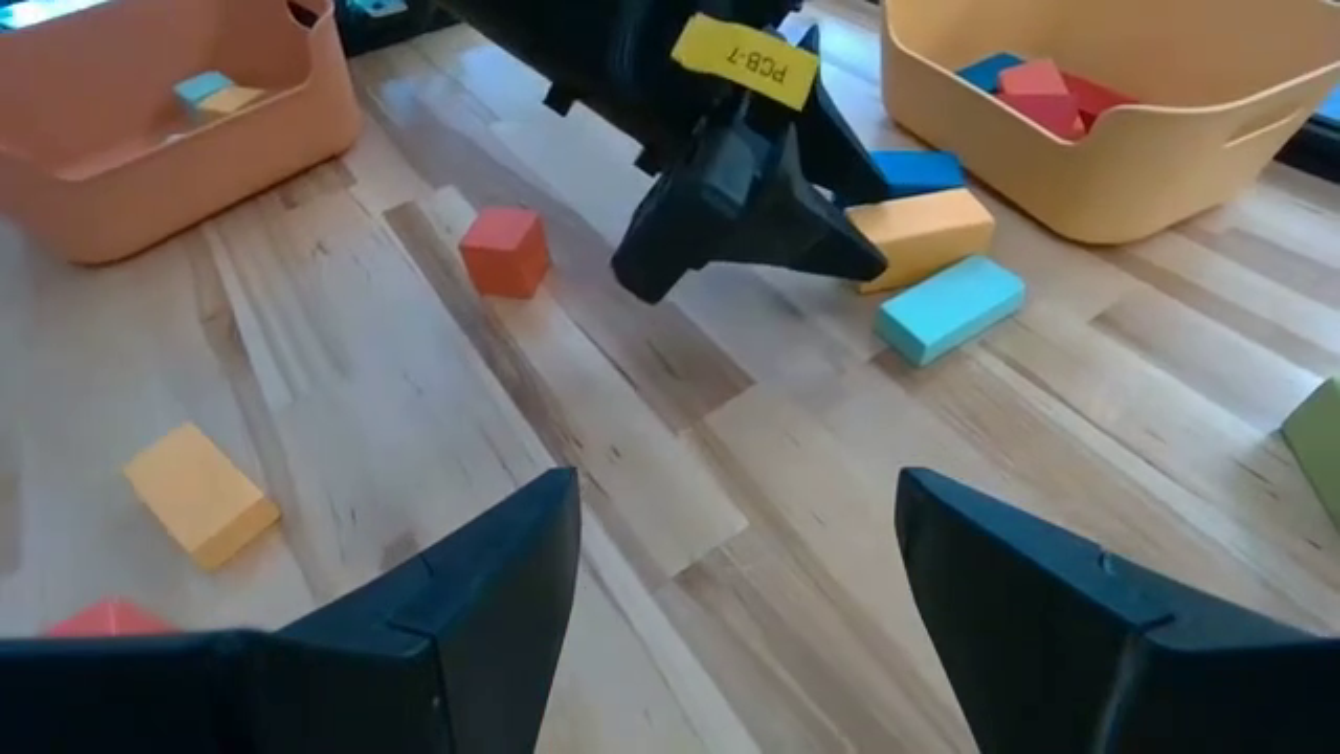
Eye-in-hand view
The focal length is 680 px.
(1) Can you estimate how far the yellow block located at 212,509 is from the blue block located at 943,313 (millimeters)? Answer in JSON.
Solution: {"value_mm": 292}
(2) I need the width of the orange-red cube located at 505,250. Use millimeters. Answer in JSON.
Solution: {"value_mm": 40}
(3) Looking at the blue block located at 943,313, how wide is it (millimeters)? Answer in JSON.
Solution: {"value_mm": 32}
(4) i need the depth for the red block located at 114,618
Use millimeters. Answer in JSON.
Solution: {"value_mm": 203}
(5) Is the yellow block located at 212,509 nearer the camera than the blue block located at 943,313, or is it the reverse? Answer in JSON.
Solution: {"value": "yellow block"}
